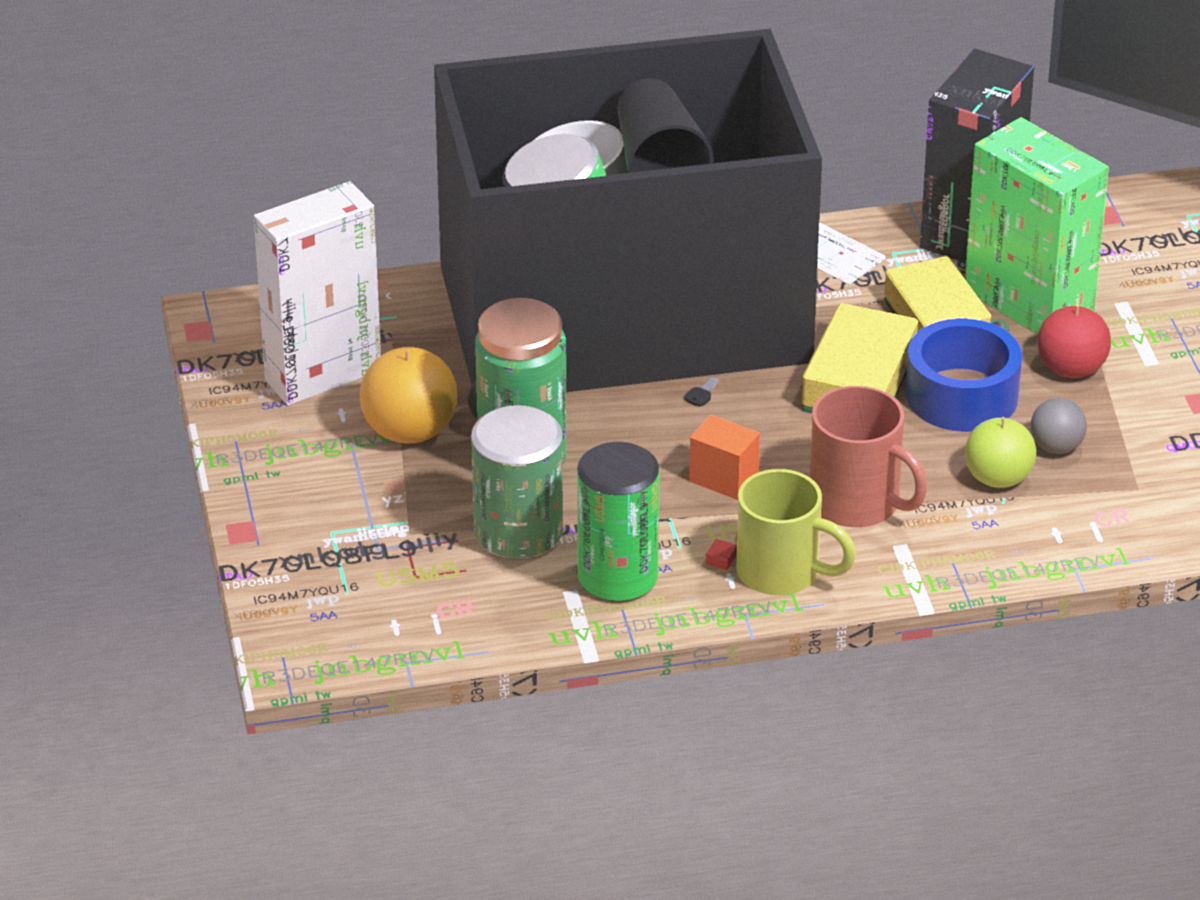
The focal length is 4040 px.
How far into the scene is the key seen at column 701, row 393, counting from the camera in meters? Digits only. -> 3.5
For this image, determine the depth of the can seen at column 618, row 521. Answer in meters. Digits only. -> 3.2
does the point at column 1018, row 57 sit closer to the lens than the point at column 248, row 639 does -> no
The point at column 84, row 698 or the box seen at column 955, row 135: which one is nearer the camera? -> box seen at column 955, row 135
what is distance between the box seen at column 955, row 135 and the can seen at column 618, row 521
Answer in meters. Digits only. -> 0.6
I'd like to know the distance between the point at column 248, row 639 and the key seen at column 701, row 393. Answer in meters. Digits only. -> 0.5
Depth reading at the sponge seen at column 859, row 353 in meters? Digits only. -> 3.5
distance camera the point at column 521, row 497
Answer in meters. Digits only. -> 3.3
